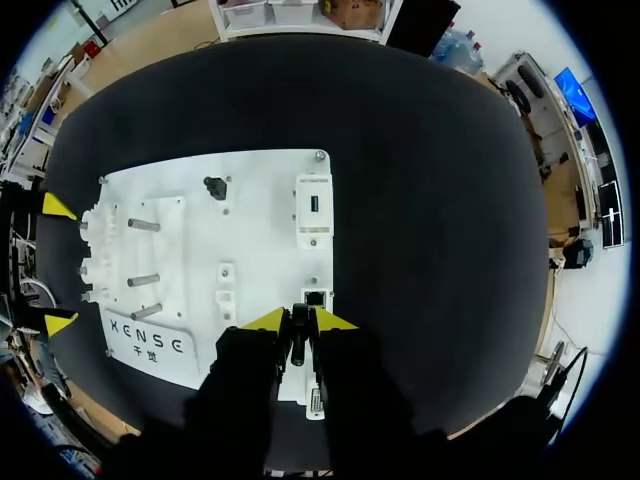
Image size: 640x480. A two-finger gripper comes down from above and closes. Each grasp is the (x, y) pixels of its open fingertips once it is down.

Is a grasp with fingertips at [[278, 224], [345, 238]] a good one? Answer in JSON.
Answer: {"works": true}

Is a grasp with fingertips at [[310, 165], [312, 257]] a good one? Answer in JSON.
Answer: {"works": true}

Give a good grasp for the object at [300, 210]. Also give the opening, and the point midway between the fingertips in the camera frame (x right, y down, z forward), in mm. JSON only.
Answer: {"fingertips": [[283, 209], [343, 209]], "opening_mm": 50, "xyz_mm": [4, -20, 173]}

